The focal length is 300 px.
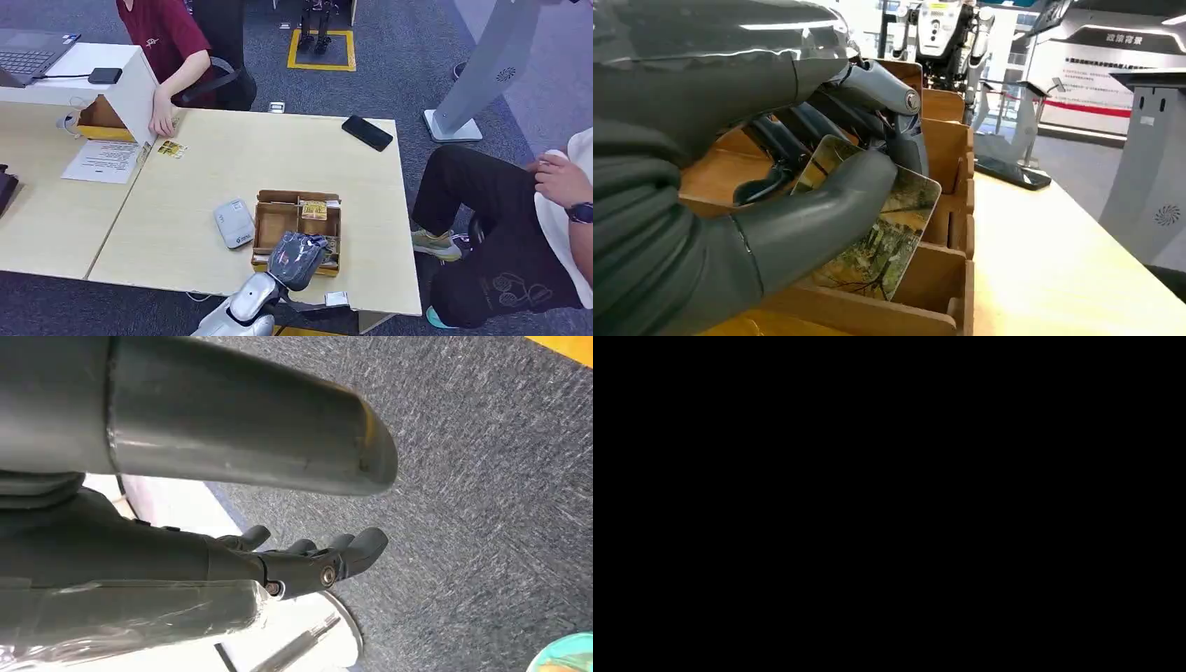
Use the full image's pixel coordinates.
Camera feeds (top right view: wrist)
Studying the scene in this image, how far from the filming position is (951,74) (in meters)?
2.027

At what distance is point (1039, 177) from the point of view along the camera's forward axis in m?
0.510

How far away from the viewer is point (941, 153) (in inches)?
9.77
